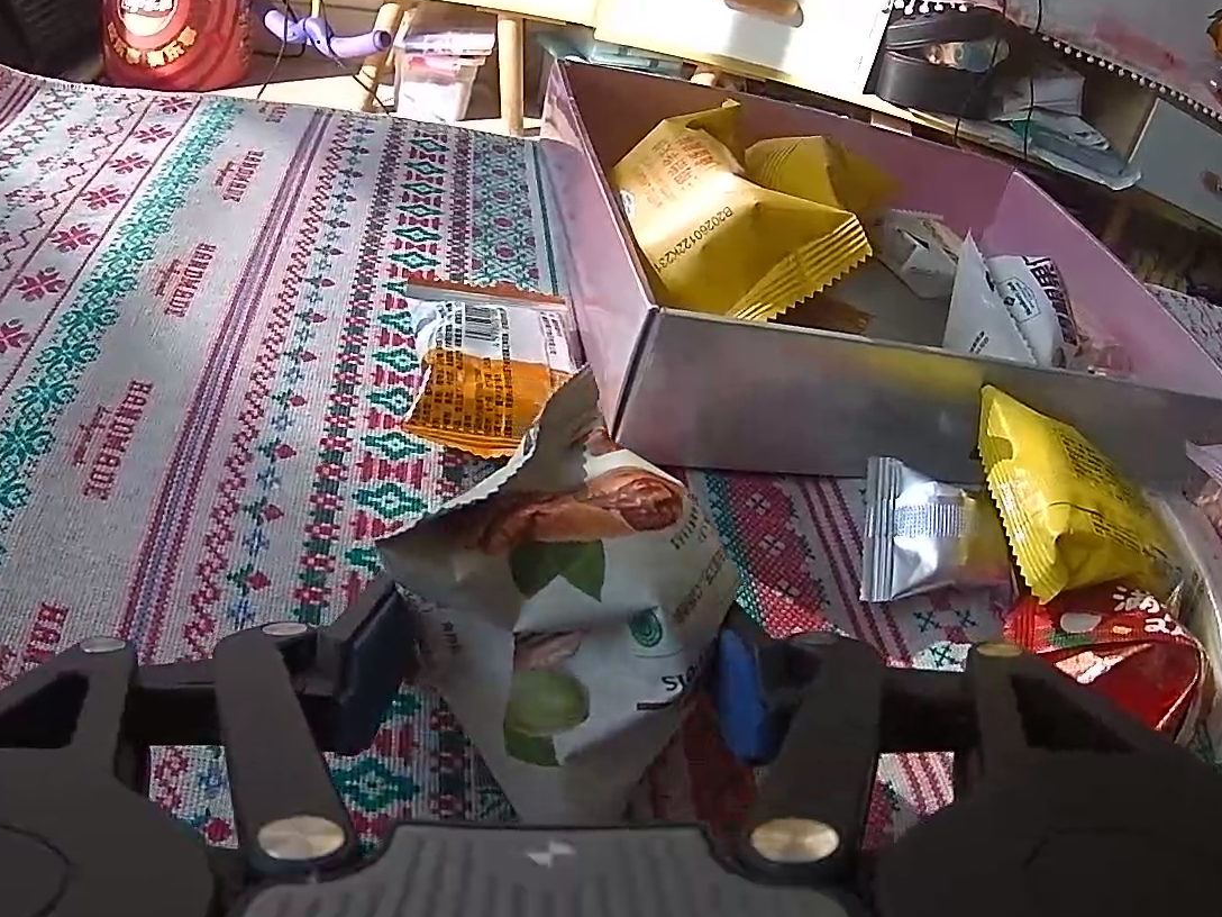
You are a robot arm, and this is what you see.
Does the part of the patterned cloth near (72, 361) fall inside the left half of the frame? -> yes
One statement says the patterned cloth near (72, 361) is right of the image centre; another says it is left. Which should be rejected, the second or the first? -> the first
